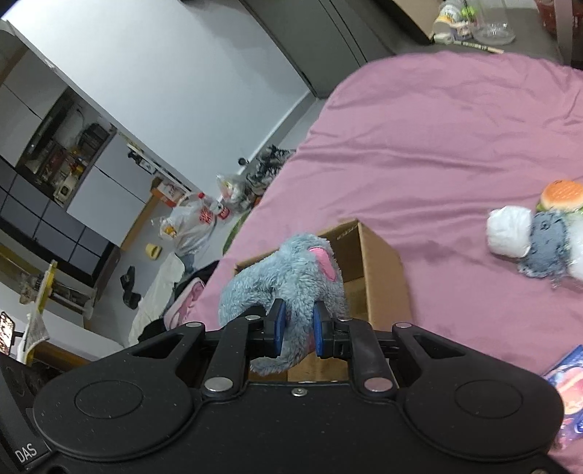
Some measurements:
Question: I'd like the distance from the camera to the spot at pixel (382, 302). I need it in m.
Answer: It's roughly 0.184 m from the lens.

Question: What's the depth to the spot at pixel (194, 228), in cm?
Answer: Somewhere near 131.4 cm.

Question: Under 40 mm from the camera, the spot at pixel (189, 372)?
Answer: No.

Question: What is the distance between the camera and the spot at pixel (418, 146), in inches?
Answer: The depth is 12.8 in.

